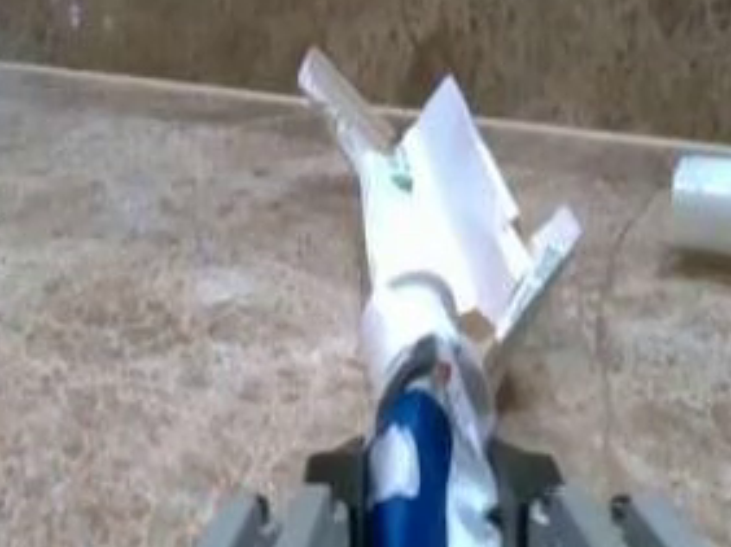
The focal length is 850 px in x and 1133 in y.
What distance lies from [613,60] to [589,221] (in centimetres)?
9.6

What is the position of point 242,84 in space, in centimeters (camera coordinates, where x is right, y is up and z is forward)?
(-7.7, 8.9, 52.6)

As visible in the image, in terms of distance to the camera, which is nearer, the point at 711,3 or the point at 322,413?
the point at 322,413

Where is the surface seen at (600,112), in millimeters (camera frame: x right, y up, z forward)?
(121, 62, 429)

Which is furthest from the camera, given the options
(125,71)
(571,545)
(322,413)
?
(125,71)

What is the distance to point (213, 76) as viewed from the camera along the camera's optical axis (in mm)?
534

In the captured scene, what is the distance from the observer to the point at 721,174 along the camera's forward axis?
30.1cm

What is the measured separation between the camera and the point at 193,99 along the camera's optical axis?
522mm

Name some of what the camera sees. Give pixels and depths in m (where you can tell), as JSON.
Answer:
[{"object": "white stick", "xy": [348, 104]}, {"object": "white-and-blue tube", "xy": [418, 465], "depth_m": 0.198}]

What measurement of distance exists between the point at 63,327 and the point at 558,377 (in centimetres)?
17.6

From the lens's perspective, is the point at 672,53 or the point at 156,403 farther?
the point at 672,53

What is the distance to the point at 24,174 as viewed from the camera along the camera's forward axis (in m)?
0.437

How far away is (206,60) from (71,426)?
30.6 centimetres

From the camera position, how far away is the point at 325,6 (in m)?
0.485

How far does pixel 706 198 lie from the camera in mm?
302

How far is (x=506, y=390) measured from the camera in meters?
0.263

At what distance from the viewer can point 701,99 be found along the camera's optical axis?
406mm

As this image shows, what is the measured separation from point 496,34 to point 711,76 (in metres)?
0.110
